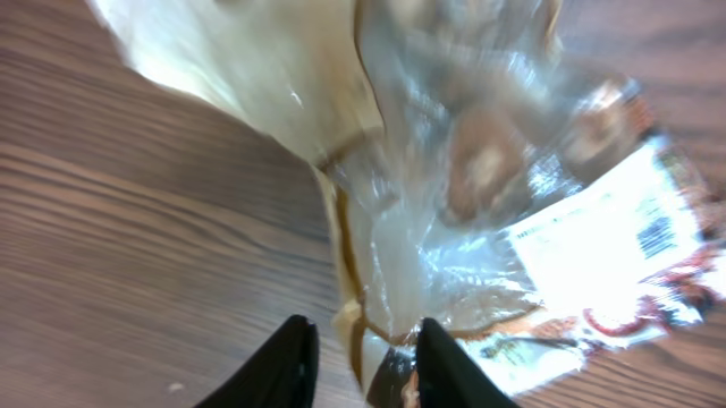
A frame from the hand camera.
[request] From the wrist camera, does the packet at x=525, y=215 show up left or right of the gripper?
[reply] right
